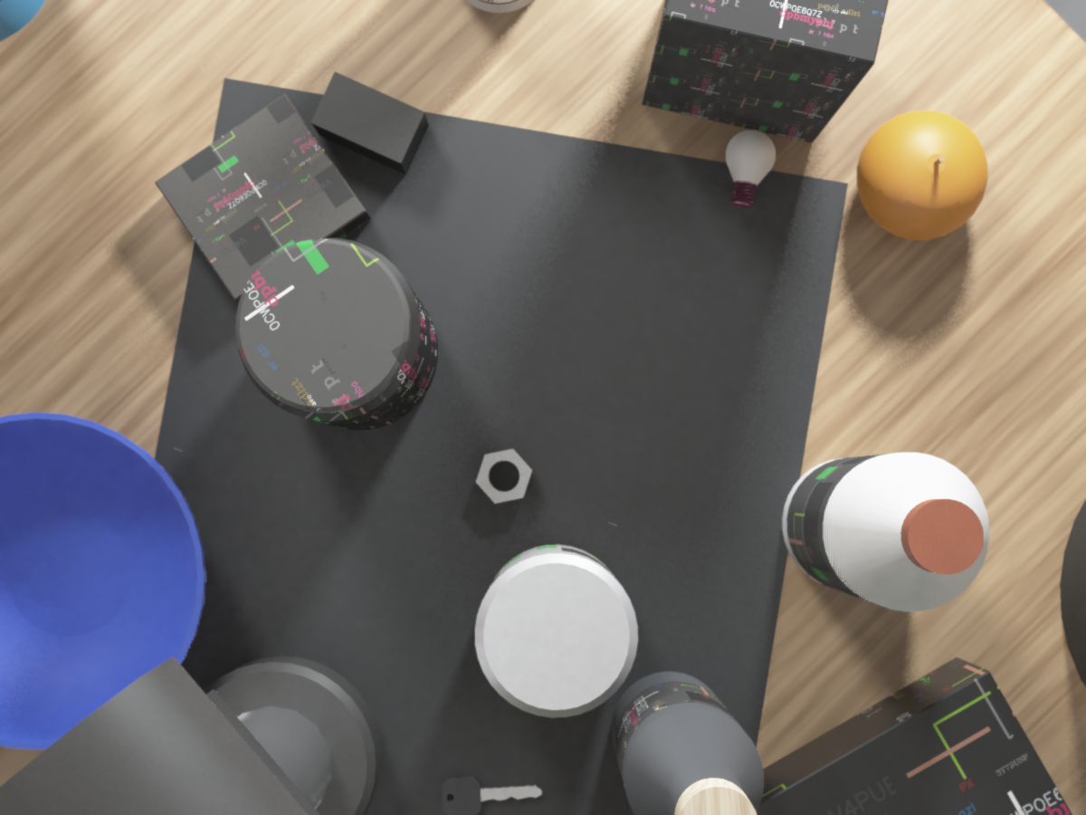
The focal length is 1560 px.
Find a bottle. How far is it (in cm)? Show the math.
Position in the image: (888, 529)
Edges: (885, 454), (885, 607)
Span in pixels = 607 − 454 = 153 px
Actual span ≈ 6.6 cm
Depth = focal length × actual span / span in pixels = 1560 × 6.6 / 153 = 67.3 cm
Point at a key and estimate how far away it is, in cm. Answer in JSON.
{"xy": [475, 794], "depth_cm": 80.4}
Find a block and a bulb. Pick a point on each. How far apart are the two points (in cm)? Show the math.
Block: at (370, 122), depth ≈ 79.4 cm
Bulb: at (748, 164), depth ≈ 80.0 cm
Difference across the image ≈ 19.5 cm
Depth difference = 80.0 − 79.4 = 0.6 cm
Straight-line distance = √(difference across the image² + depth difference²) = √(19.5² + 0.6²) = 19.5 cm
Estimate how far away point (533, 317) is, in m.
0.819
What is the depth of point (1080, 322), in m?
0.820
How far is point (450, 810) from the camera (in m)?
0.803
